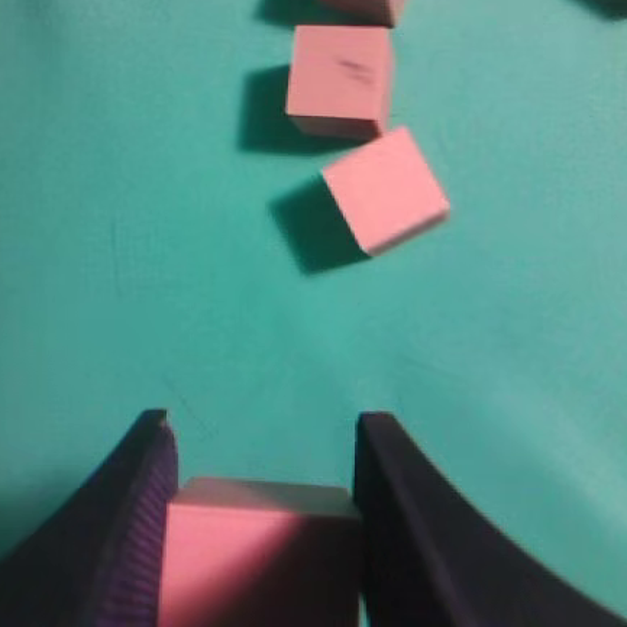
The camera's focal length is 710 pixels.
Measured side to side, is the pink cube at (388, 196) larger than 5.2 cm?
No
